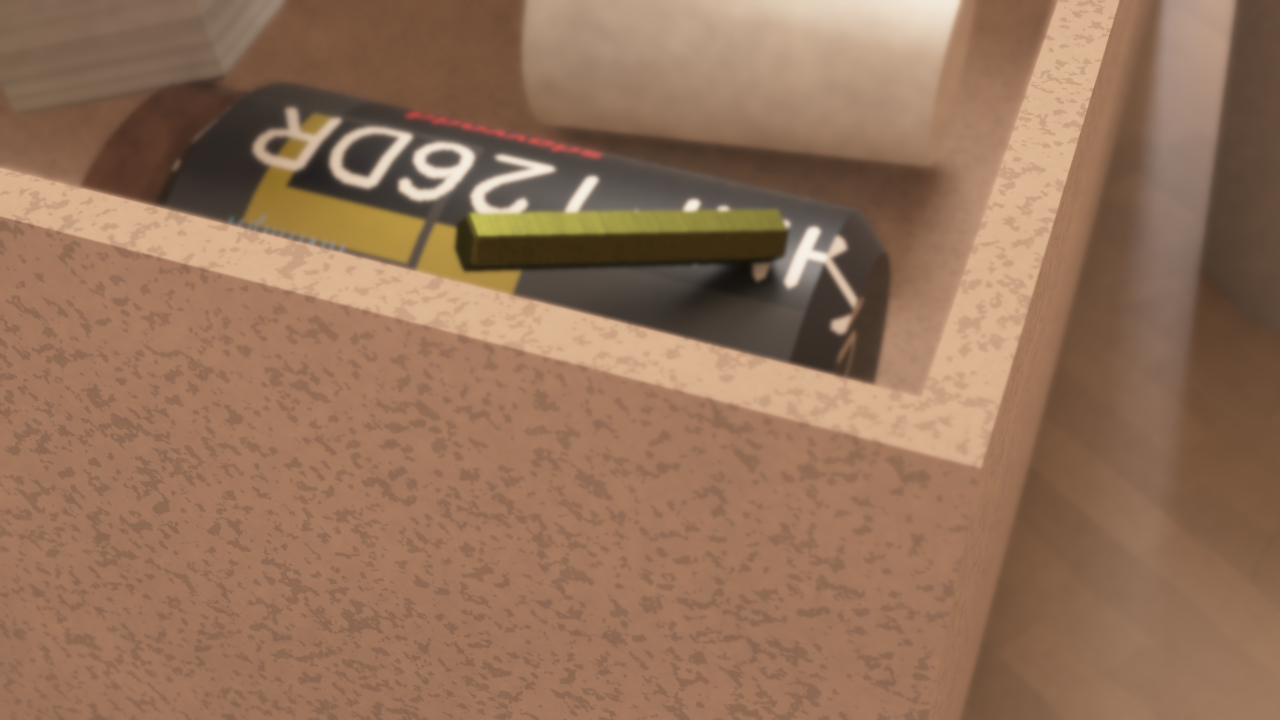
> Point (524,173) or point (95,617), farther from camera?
That would be point (524,173).
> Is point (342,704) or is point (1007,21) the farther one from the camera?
That would be point (1007,21).
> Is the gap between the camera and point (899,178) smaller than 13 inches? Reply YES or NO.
NO
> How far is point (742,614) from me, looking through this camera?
The depth is 5.9 inches.
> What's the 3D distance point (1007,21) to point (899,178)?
3.2 inches or so.
